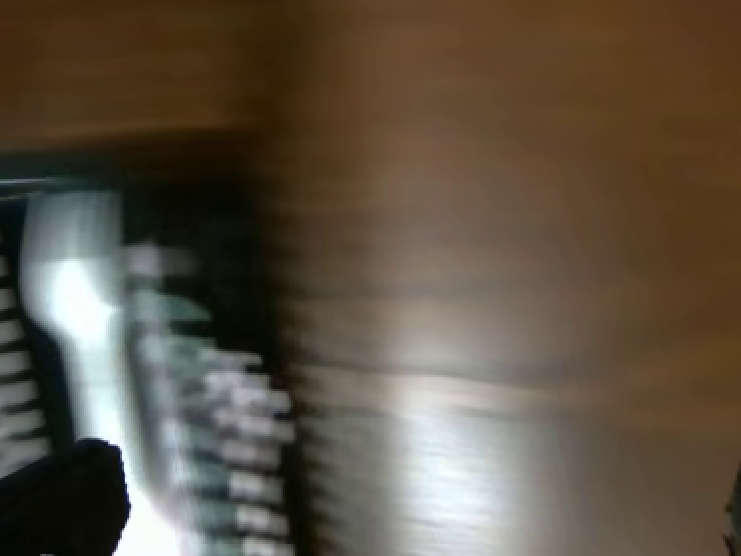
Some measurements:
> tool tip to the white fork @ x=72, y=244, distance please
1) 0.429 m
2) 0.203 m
2
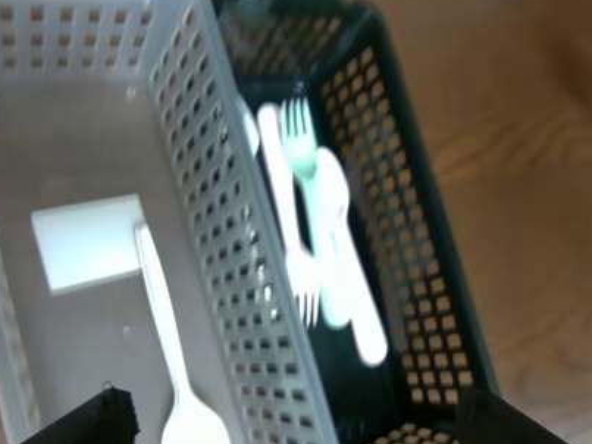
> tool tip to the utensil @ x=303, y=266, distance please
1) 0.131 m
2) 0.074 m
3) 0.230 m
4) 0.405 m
3
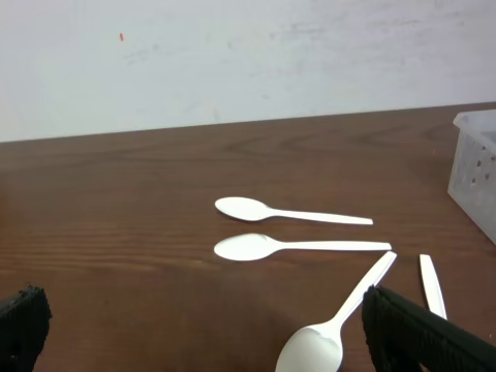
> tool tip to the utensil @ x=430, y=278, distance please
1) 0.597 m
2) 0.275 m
2
